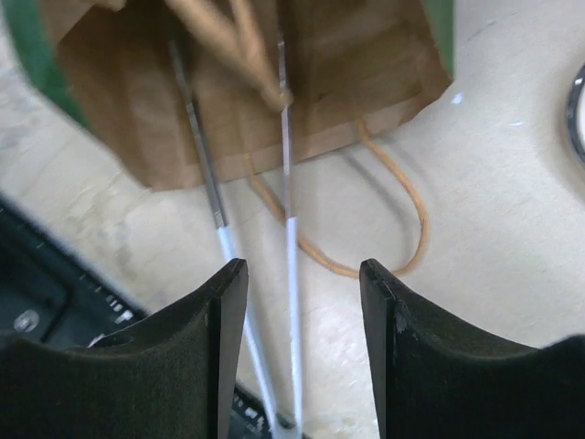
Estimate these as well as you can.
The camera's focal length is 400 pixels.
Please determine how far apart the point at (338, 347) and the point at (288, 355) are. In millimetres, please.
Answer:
34
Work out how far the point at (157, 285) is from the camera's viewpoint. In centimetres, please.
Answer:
27.5
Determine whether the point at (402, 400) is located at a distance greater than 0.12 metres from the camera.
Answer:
nope
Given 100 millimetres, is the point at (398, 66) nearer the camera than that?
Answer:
nope
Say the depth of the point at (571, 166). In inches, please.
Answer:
8.7
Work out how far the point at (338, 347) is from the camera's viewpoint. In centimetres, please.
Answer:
25.3
